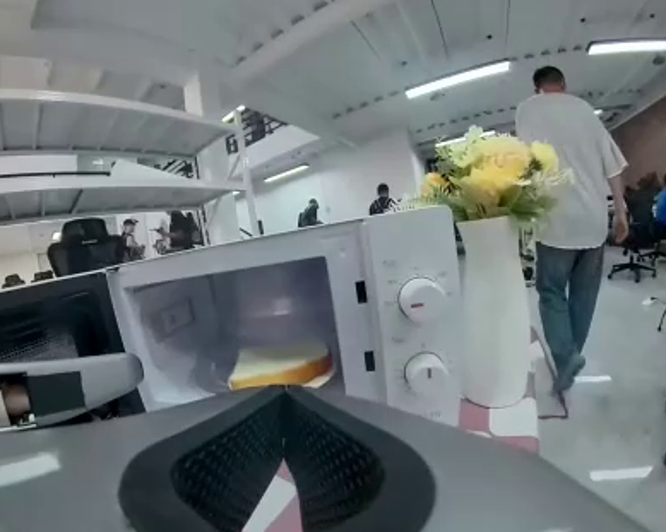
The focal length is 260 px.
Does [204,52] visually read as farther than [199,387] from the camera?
Yes

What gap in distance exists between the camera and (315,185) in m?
4.876

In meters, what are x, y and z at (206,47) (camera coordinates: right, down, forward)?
(-1.072, -2.006, 1.729)

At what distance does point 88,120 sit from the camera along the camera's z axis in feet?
2.836

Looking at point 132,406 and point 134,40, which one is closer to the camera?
point 132,406

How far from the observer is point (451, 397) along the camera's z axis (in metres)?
0.247

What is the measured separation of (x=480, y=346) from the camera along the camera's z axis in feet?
0.976

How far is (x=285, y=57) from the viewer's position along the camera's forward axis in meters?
1.976

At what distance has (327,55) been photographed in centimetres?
229.9

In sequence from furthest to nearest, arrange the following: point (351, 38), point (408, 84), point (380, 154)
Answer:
point (380, 154), point (408, 84), point (351, 38)

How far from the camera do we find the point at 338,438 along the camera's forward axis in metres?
0.073

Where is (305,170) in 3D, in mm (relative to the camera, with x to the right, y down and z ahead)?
(-510, -1903, 4917)

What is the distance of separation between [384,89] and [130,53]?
3100 millimetres

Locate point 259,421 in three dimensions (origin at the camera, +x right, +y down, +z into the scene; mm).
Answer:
(-25, 57, 82)

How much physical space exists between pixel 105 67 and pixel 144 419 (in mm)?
2470

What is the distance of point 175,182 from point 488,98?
4.904m

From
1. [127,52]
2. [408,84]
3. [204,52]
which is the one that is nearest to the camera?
[127,52]

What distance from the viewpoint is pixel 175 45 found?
1.562 metres

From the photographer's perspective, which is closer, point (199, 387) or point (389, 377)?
point (389, 377)

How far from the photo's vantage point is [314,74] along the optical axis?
2.594m

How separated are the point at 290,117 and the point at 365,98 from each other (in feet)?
3.913

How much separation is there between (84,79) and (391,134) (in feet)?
14.953

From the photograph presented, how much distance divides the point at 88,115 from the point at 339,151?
170.41 inches
